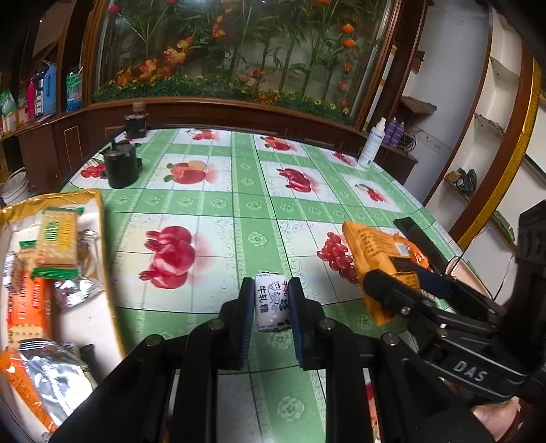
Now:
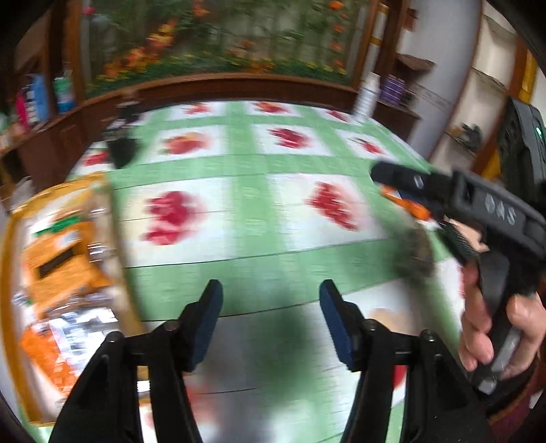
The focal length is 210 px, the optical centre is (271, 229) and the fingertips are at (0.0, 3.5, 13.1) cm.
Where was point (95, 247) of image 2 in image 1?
[82, 277]
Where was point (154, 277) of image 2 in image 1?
[148, 323]
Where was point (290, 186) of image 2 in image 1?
[298, 235]
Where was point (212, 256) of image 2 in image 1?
[214, 308]
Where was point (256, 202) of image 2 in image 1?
[262, 251]
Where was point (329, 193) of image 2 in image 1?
[335, 244]
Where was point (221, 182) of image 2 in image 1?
[226, 223]
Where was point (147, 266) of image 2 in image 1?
[140, 309]
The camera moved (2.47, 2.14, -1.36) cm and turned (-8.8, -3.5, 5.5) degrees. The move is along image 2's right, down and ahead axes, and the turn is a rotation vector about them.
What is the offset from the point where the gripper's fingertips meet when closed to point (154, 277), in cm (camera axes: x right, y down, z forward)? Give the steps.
Match in image 1: (148, 323)
Lens distortion: too large to triangulate
Estimated depth ~ 18.3 cm
Right of the camera ~ -11.7 cm
Down from the camera ~ 4.9 cm
From the fingertips = (right, down, depth) - fingertips = (-11.7, 4.9, 18.3) - (0.0, 3.5, 13.1) = (-11.7, 1.4, 5.2) cm
Would closing now pinch that exact spot? no
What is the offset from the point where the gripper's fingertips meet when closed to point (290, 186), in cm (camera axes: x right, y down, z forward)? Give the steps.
Match in image 1: (298, 235)
Lens distortion: small
Without the rotation = (298, 235) rotated by (8.8, 3.5, -5.5) degrees = (310, 199)
Shift in x = 310 - 290 = 20 px
Pixels from centre = 310 - 271 = 39 px
Depth = (focal length * move right - pixels from centre * move ahead) / shift = (210 * 2.47 - 39 * (-1.36)) / 20 = (518.7 - (-53.04)) / 20 = 571.74 / 20 = 28.6 cm
Right of the camera = (x - centre x) * depth / focal length = (290 - 271) * 28.6 / 210 = 2.6 cm
Down from the camera = (y - centre y) * depth / focal length = (186 - 229) * 28.6 / 210 = -5.9 cm
From the fingertips = (right, down, depth) - fingertips = (2.6, -5.9, 28.6) - (0.0, 3.5, 13.1) = (2.6, -9.4, 15.5) cm
Would closing now pinch that exact spot? no
